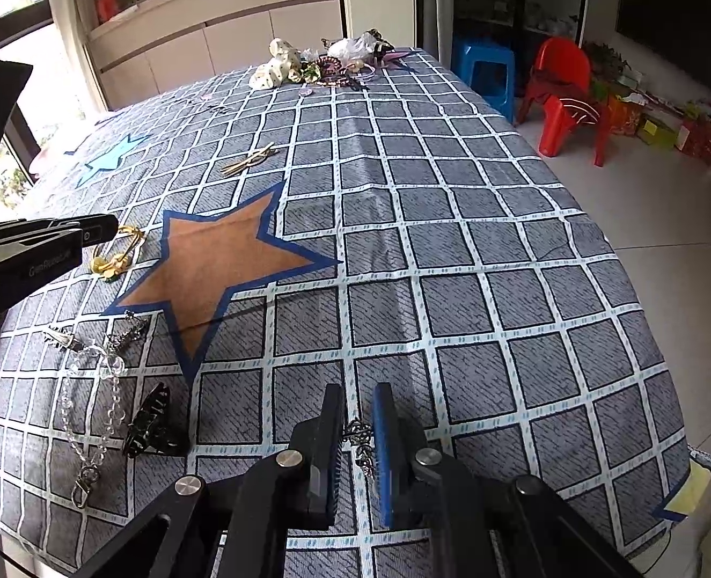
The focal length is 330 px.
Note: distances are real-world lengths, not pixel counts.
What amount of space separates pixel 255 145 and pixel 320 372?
0.785ft

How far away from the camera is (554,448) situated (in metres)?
0.12

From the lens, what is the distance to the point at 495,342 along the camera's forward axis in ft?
0.50

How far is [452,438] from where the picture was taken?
0.13 m

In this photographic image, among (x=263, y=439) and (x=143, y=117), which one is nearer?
(x=263, y=439)

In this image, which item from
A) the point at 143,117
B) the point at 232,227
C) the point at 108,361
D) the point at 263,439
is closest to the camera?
the point at 263,439

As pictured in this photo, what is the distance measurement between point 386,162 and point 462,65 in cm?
132.6

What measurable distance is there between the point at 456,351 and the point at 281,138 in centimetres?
25.3

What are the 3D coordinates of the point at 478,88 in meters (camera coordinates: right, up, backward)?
(0.568, 0.944, -1.255)

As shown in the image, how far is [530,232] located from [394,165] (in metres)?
0.12

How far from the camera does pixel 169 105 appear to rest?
0.43m

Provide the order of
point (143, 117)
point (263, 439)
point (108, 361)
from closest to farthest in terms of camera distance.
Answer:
point (263, 439), point (108, 361), point (143, 117)

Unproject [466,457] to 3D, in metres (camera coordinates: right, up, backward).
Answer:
(0.047, -0.070, -0.121)

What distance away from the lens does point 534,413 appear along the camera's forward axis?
5.09 inches

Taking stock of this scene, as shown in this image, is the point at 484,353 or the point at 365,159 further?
the point at 365,159

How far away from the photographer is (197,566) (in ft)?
0.14

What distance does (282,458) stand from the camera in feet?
0.24

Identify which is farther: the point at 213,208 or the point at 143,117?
the point at 143,117

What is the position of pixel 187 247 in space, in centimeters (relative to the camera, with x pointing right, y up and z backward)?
(-11.7, 3.1, -20.8)

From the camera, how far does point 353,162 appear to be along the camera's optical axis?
0.25 metres

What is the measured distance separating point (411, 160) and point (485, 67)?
1.40m

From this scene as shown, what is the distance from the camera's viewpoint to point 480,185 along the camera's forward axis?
0.759 feet
